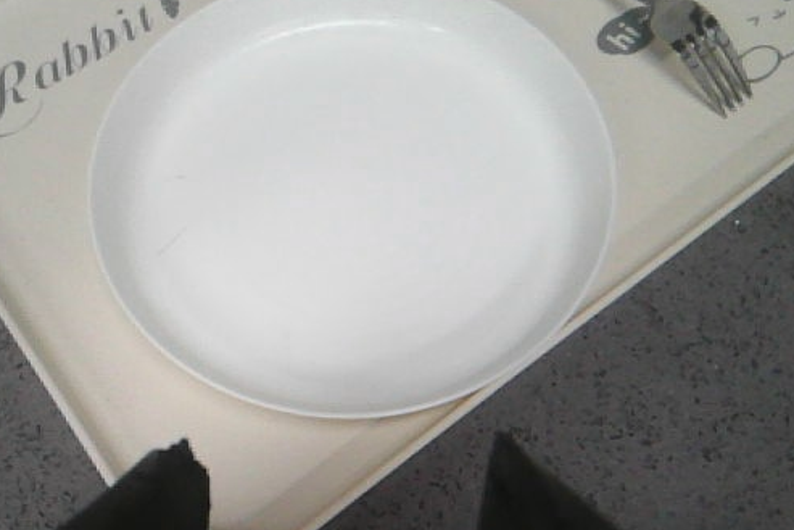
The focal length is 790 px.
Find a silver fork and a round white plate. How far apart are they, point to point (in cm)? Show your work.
Silver fork: at (680, 20), depth ≈ 31.5 cm
Round white plate: at (353, 169), depth ≈ 29.9 cm
Difference across the image ≈ 14.3 cm
Depth difference = 31.5 - 29.9 = 1.6 cm
Distance = √(difference across the image² + depth difference²) = √(14.3² + 1.6²) = 14.4 cm
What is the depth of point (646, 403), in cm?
26.1
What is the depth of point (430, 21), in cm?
31.8
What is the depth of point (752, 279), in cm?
27.7
